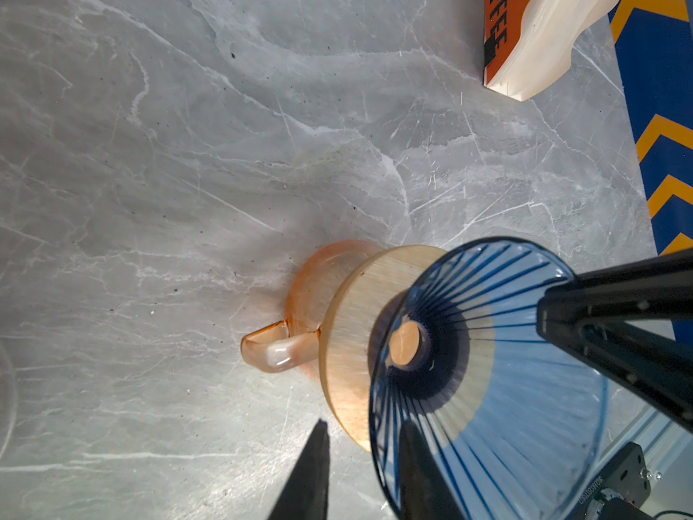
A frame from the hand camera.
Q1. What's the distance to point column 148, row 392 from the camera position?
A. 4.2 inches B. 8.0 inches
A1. B

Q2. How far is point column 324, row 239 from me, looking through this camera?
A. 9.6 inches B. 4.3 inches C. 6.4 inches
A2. A

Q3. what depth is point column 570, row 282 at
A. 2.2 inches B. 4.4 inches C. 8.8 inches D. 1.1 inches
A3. B

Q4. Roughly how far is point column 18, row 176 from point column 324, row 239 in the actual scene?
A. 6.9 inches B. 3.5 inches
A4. A

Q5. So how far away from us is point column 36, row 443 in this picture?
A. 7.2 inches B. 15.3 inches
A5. A

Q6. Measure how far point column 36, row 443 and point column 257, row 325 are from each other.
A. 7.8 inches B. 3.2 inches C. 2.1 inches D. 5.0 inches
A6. D

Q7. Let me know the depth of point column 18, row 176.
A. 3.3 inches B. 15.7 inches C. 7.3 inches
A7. C

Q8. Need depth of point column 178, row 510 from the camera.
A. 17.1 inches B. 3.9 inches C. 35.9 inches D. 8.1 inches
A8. D

